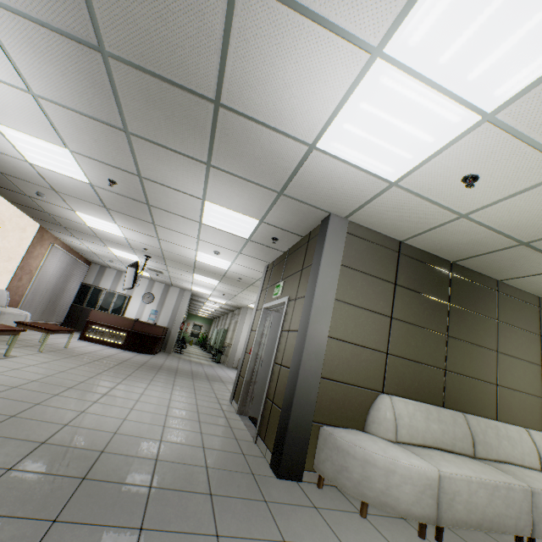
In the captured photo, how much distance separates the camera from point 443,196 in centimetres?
297

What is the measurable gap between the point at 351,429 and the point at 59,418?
3314 millimetres

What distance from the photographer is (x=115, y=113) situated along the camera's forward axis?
3.00 metres

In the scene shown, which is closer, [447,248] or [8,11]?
[8,11]

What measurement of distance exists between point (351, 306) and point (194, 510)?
267 centimetres

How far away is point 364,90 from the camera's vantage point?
2.08 metres

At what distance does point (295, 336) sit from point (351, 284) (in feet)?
3.47

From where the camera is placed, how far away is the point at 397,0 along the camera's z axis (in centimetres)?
155

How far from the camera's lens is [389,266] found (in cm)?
398

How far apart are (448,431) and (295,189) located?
12.0 ft

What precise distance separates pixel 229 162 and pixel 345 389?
125 inches

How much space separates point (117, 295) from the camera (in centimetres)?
1309

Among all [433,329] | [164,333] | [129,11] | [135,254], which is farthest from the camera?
[164,333]

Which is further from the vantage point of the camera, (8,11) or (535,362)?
(535,362)

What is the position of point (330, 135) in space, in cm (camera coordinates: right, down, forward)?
(56, -129, 256)

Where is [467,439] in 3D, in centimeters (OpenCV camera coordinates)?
(253, 216, 348)

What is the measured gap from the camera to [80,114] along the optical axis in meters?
3.16

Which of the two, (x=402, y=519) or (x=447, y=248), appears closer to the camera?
(x=402, y=519)

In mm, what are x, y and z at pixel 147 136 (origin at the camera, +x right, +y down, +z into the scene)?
(-1473, -1605, 3240)

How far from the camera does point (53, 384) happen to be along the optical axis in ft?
13.7

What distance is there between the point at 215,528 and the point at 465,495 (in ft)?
7.78

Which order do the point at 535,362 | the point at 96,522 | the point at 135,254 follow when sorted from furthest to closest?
the point at 135,254 → the point at 535,362 → the point at 96,522

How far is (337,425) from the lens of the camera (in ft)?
10.7
